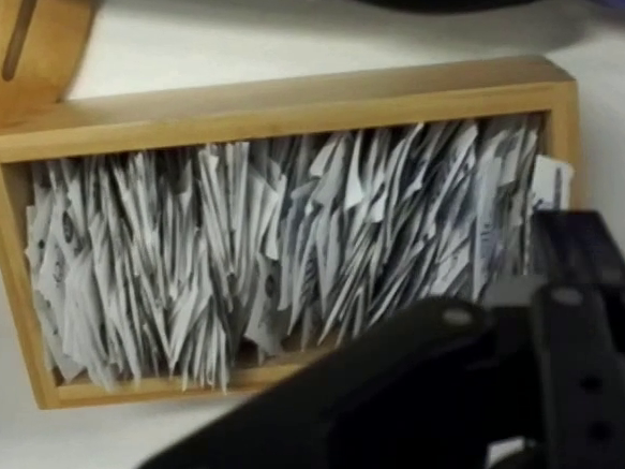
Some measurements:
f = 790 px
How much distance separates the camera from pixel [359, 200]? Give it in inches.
Close to 8.9 in.
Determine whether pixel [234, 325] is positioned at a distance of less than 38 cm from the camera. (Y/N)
Y.
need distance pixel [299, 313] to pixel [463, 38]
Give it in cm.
It comes to 11.3 cm.
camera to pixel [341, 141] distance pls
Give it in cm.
Pixel [341, 141] sits about 23.3 cm away.
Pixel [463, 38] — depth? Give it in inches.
Approximately 10.7 in.
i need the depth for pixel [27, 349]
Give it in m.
Pixel [27, 349] sits about 0.259 m away.
